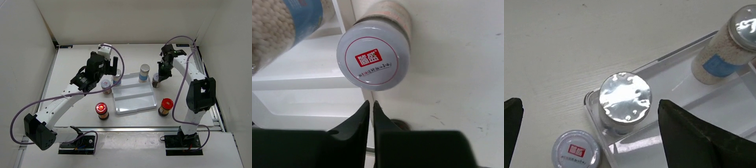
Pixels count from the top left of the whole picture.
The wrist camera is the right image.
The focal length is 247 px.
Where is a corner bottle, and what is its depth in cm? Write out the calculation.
Pixel: (625, 99)
Edges: (600, 90), (647, 114)
Span in pixels = sqrt((647 - 600)**2 + (114 - 90)**2) = 53 px
Physical span ~ 5.6 cm
Distance = focal length * physical span / span in pixels = 247 * 5.6 / 53 = 26.1 cm
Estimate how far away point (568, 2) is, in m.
0.495
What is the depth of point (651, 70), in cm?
41.9
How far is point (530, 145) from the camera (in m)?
0.407
